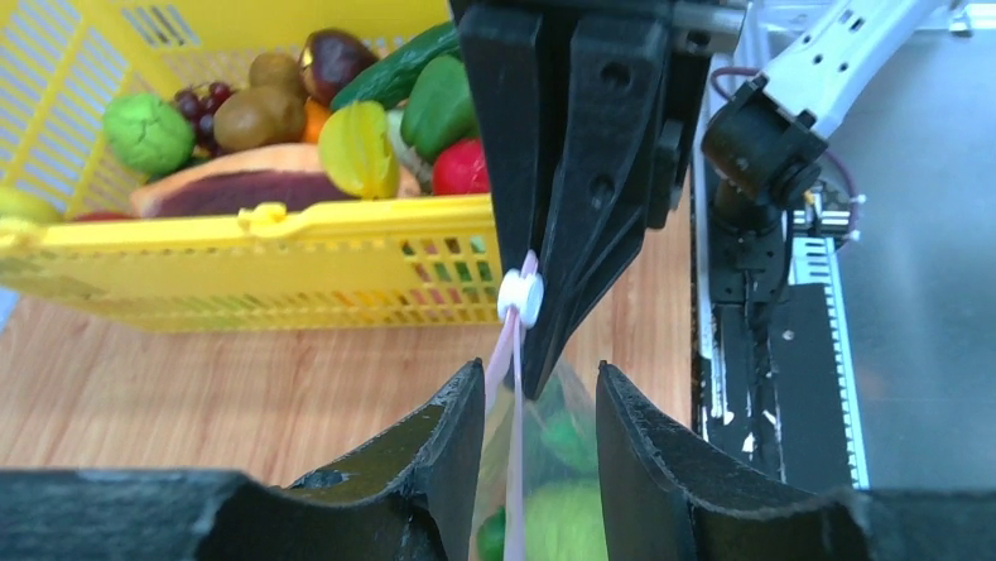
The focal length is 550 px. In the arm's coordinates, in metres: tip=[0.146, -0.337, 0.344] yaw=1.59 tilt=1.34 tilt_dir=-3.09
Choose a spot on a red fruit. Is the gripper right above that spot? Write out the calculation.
Red fruit: pixel (458, 177)
Spot straight below the gripper: (593, 502)
Error right in the image: about -0.094 m
Error up in the image: about 0.234 m
Image right, in the arm's axes = (cos(yaw), sin(yaw)) = (cos(1.59), sin(1.59)) = (-0.019, 1.000)
Image up, in the arm's axes = (-sin(yaw), cos(yaw)) = (-1.000, -0.019)
Move = error right * image right + error up * image up = -0.094 * (-0.019, 1.000) + 0.234 * (-1.000, -0.019) = (-0.232, -0.098) m
New position = tip + move = (0.146, -0.337) + (-0.232, -0.098) = (-0.086, -0.435) m
Distance to move = sqrt((-0.232)^2 + (-0.098)^2) = 0.252 m
Lined up (within 0.02 m)? 0.252 >= 0.02, so no
